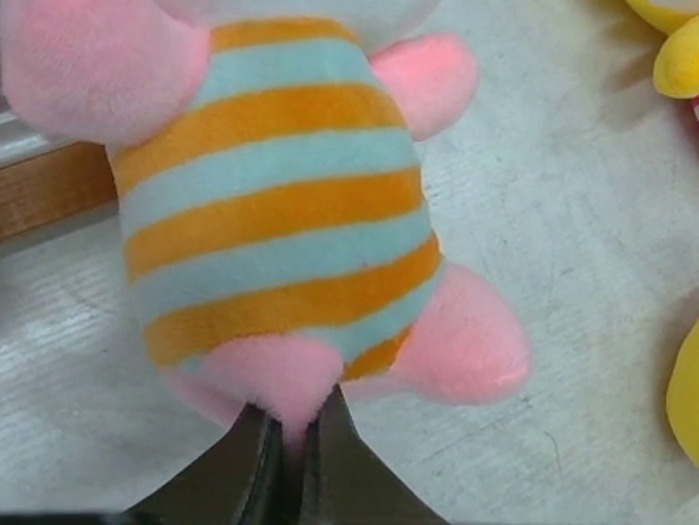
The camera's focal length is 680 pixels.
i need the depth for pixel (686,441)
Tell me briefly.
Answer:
It's about 28.0 centimetres away.
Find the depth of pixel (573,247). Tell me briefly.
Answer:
It's roughly 29.8 centimetres from the lens.
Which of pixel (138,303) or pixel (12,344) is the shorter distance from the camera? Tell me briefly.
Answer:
Pixel (138,303).
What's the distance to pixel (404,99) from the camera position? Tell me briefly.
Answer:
The depth is 17.5 centimetres.
